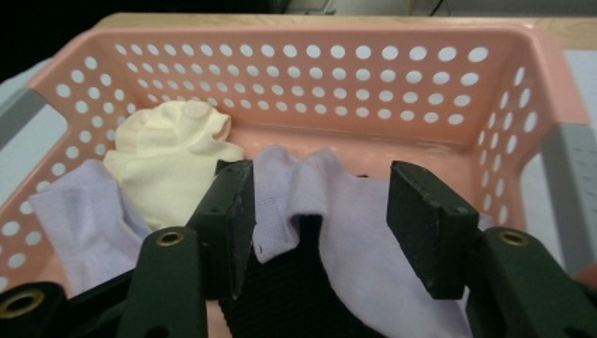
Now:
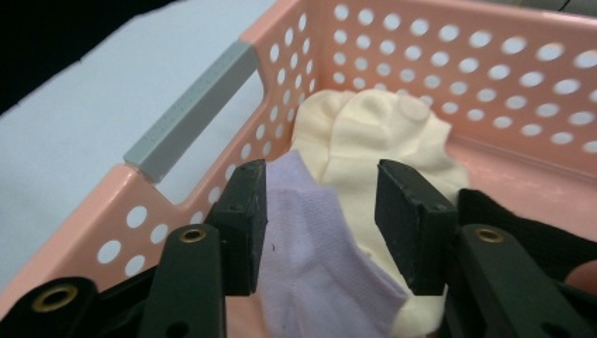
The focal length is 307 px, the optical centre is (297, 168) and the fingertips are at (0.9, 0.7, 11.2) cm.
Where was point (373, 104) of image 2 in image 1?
[167, 113]
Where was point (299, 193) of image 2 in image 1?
[86, 190]
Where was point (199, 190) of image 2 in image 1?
[7, 204]
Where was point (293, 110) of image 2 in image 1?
[112, 130]
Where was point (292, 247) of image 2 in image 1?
[81, 229]
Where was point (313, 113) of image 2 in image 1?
[129, 129]
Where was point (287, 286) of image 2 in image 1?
[78, 259]
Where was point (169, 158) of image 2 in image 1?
out of view
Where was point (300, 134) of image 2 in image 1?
[119, 147]
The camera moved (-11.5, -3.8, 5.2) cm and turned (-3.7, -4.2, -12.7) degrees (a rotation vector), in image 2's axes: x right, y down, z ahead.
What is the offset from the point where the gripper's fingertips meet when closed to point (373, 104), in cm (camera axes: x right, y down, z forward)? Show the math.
In image 1: (167, 113)
Lens distortion: small
Without the rotation = (167, 113) rotated by (3.7, 4.2, 12.7) degrees = (208, 69)
Shift in x = 208 - 373 = -165 px
Pixels from centre = 208 - 297 = -89 px
Depth = (focal length × move right - pixels from centre × move ahead) / shift = (307 × (-11.5) - (-89) × 5.2) / (-165) = (-3530.5 - (-462.8)) / (-165) = -3067.7 / (-165) = 18.6 cm
Right of the camera = (x - centre x) × depth / focal length = (373 - 297) × 18.6 / 307 = 4.6 cm
Down from the camera = (y - centre y) × depth / focal length = (104 - 168) × 18.6 / 307 = -3.9 cm
Offset = (right, down, depth) - fingertips = (4.6, -3.9, 18.6) - (0.9, 0.7, 11.2) = (3.7, -4.6, 7.4) cm
Between the fingers? no
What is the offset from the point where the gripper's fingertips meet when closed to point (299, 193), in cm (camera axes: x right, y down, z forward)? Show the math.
In image 1: (86, 190)
Lens distortion: small
Without the rotation = (86, 190) rotated by (3.7, 4.2, 12.7) degrees = (119, 127)
Shift in x = 119 - 299 = -180 px
Pixels from centre = 119 - 297 = -178 px
Depth = (focal length × move right - pixels from centre × move ahead) / shift = (307 × (-11.5) - (-178) × 5.2) / (-180) = (-3530.5 - (-925.6)) / (-180) = -2604.9 / (-180) = 14.5 cm
Right of the camera = (x - centre x) × depth / focal length = (299 - 297) × 14.5 / 307 = 0.1 cm
Down from the camera = (y - centre y) × depth / focal length = (193 - 168) × 14.5 / 307 = 1.2 cm
Offset = (right, down, depth) - fingertips = (0.1, 1.2, 14.5) - (0.9, 0.7, 11.2) = (-0.8, 0.5, 3.3) cm
Between the fingers? no
